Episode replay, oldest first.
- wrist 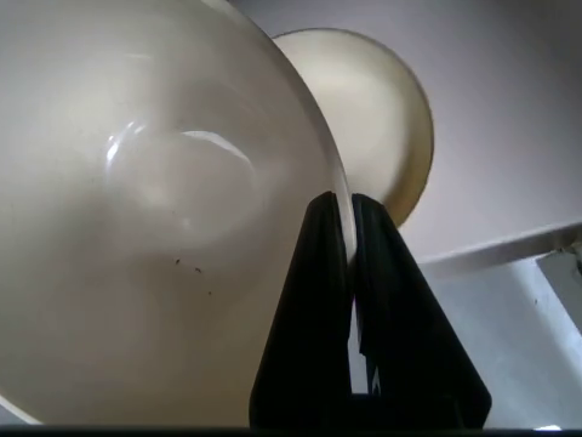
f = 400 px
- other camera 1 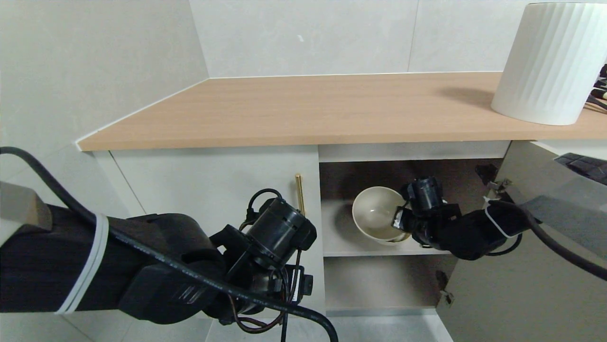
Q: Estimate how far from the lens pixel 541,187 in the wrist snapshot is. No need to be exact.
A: 21 cm
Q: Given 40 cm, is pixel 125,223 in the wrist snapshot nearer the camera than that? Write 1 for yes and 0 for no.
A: 1
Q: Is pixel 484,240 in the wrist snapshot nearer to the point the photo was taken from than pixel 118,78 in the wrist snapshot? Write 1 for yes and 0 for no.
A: 0
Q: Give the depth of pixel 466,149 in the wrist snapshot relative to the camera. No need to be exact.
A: 22 cm
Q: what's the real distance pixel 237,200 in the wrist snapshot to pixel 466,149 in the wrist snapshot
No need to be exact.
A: 14 cm
